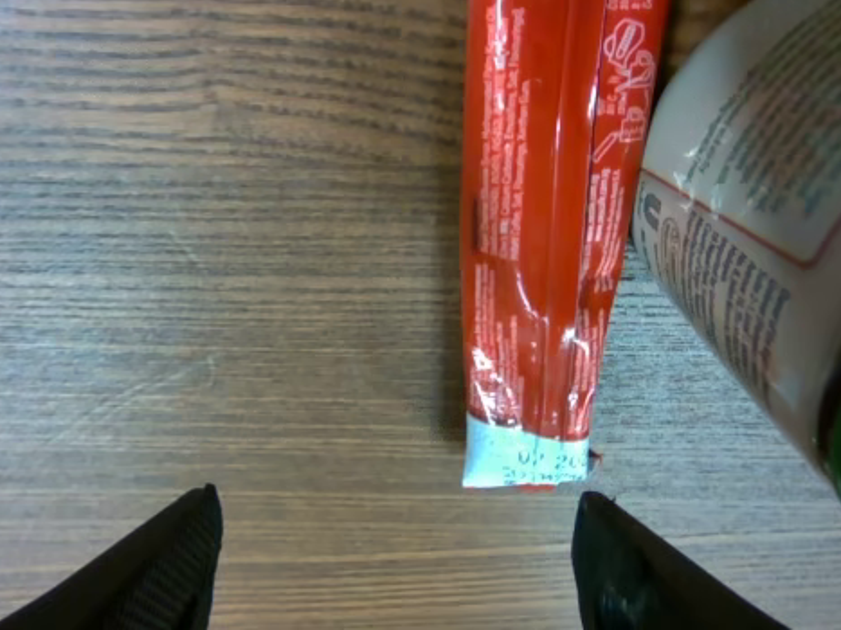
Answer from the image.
Relative to the camera, the red stick packet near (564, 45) sits at a depth of 8.9 centimetres.
The lateral offset of the red stick packet from the gripper fingertips is 2.6 centimetres right.
For pointing at the red stick packet, the required shift in the wrist image is up.
